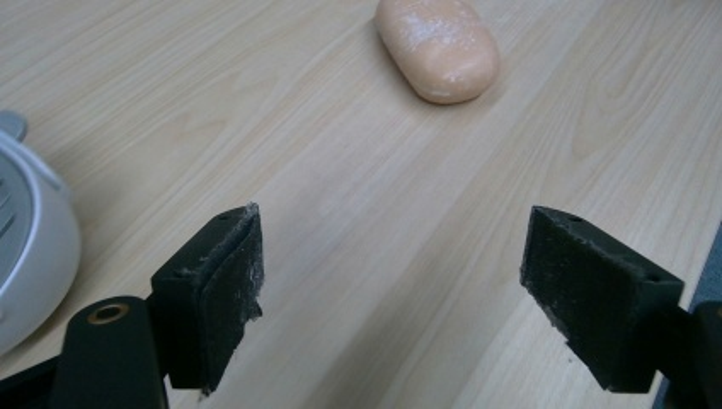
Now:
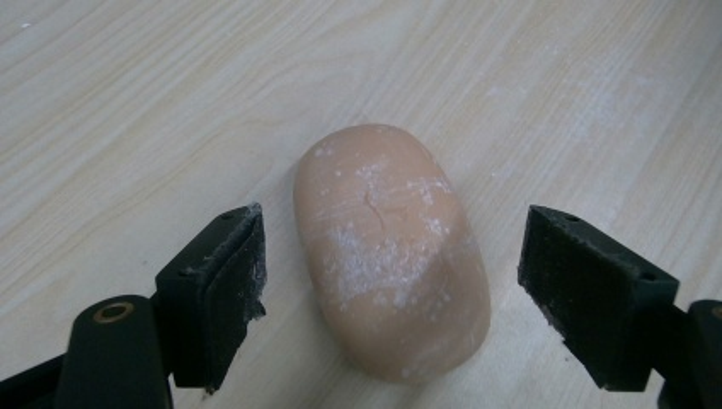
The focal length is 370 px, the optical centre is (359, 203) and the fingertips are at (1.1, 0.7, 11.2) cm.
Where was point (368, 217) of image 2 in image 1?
[424, 9]
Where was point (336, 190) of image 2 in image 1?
[403, 1]
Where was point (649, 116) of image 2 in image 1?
out of view
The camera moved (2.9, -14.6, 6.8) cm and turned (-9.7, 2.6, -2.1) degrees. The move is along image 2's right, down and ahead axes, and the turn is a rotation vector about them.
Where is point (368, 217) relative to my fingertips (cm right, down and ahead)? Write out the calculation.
In image 1: (424, 9)
Lens distortion: small
Without the rotation = (424, 9) rotated by (9.7, -2.6, 2.1) degrees = (422, -75)
Disparity in y = -75 - 217 = -292 px
Pixels from centre = -75 - 203 = -278 px
Depth = (focal length * move down - pixels from centre * move ahead) / disparity = (370 * (-14.6) - (-278) * 6.8) / (-292) = (-5402 - (-1890.4)) / (-292) = -3511.6 / (-292) = 12.0 cm
Right of the camera = (x - centre x) * depth / focal length = (368 - 359) * 12.0 / 370 = 0.3 cm
Down from the camera = (y - centre y) * depth / focal length = (217 - 203) * 12.0 / 370 = 0.5 cm
Offset = (right, down, depth) - fingertips = (0.3, 0.5, 12.0) - (1.1, 0.7, 11.2) = (-0.8, -0.2, 0.8) cm
Between the fingers? maybe
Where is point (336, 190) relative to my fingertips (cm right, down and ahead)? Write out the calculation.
In image 1: (403, 1)
Lens distortion: small
Without the rotation = (403, 1) rotated by (9.7, -2.6, 2.1) degrees = (400, -86)
Disparity in y = -86 - 190 = -276 px
Pixels from centre = -86 - 203 = -289 px
Depth = (focal length * move down - pixels from centre * move ahead) / disparity = (370 * (-14.6) - (-289) * 6.8) / (-276) = (-5402 - (-1965.2)) / (-276) = -3436.8 / (-276) = 12.5 cm
Right of the camera = (x - centre x) * depth / focal length = (336 - 359) * 12.5 / 370 = -0.8 cm
Down from the camera = (y - centre y) * depth / focal length = (190 - 203) * 12.5 / 370 = -0.4 cm
Offset = (right, down, depth) - fingertips = (-0.8, -0.4, 12.5) - (1.1, 0.7, 11.2) = (-1.9, -1.1, 1.3) cm
Between the fingers? maybe
